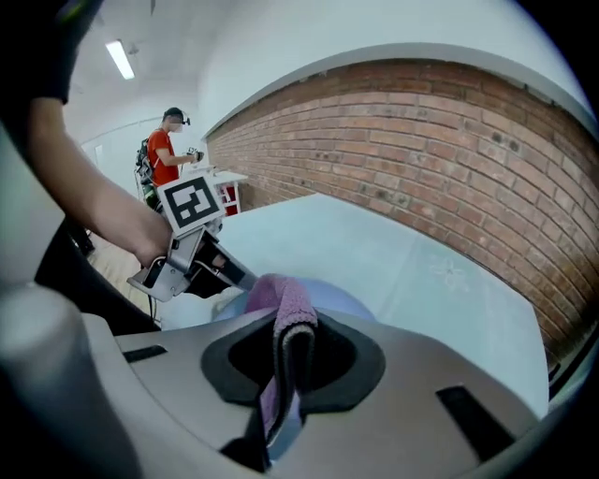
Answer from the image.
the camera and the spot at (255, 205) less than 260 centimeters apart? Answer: yep
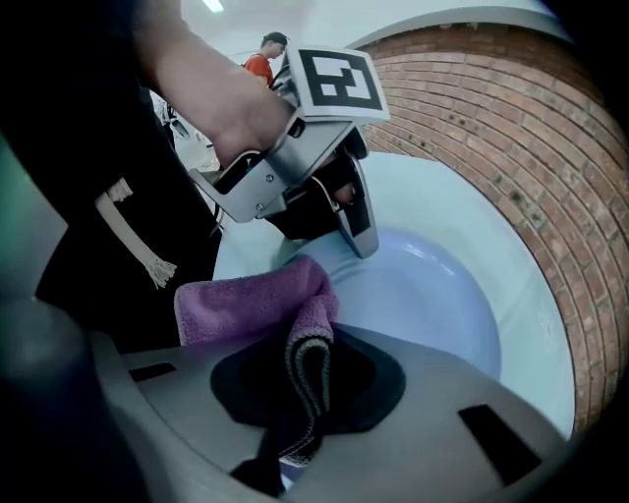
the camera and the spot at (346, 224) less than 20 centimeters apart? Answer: yep
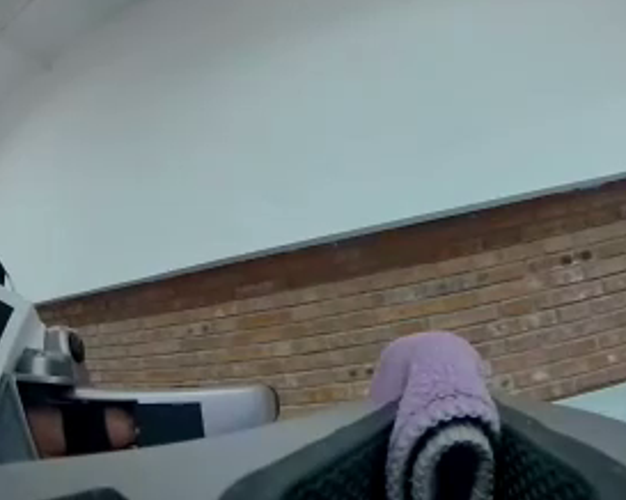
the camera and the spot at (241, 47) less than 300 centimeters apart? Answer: yep
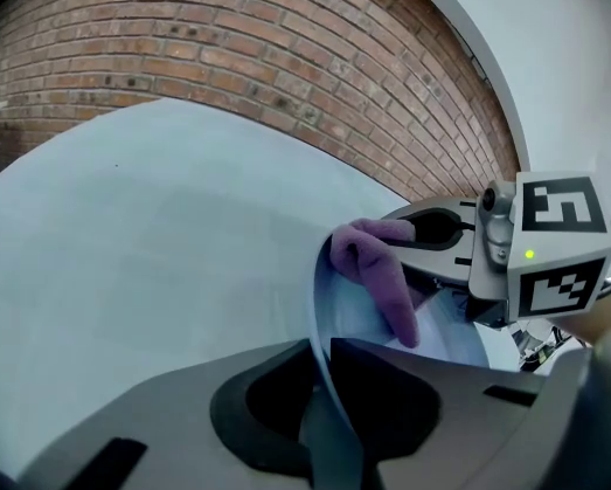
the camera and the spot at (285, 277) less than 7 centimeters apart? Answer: nope
